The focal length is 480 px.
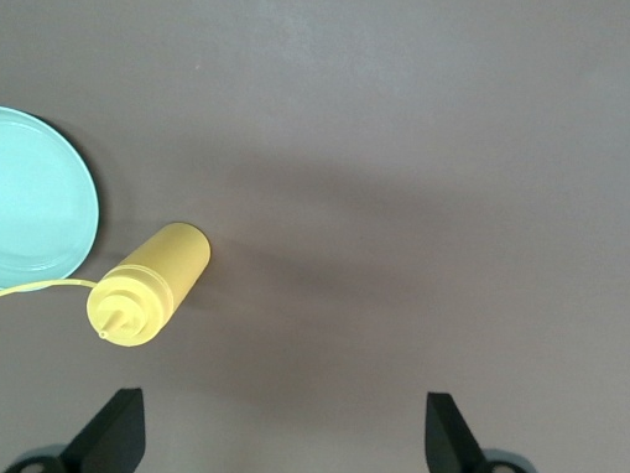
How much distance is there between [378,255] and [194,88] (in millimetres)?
264

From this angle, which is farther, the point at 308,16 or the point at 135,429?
the point at 308,16

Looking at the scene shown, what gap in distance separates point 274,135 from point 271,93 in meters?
0.043

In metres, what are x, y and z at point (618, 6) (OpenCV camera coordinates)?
(0.300, -0.228, 0.462)

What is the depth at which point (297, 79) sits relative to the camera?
48.5 centimetres

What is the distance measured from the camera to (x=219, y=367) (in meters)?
0.581

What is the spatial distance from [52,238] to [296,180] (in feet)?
0.914

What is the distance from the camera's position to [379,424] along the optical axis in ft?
1.979

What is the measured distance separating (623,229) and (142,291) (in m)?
0.505

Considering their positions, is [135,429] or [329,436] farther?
[329,436]

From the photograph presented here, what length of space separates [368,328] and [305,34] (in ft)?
1.087

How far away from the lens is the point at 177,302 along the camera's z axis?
426mm

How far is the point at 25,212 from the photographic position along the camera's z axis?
0.523 metres

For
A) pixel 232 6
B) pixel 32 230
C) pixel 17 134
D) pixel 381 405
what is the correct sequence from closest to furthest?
pixel 232 6 < pixel 17 134 < pixel 32 230 < pixel 381 405

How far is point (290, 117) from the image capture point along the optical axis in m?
0.496

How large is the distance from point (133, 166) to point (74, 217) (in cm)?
8.6

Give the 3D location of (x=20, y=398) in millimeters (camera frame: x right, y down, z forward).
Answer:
(-365, 200, 596)

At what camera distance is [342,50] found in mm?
476

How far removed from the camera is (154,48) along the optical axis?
478mm

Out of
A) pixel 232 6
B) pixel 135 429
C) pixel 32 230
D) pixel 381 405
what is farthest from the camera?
pixel 381 405

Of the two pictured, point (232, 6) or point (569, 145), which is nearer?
point (232, 6)

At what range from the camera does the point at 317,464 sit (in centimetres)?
62.1

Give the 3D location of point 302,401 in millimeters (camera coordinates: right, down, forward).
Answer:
(-15, 204, 594)
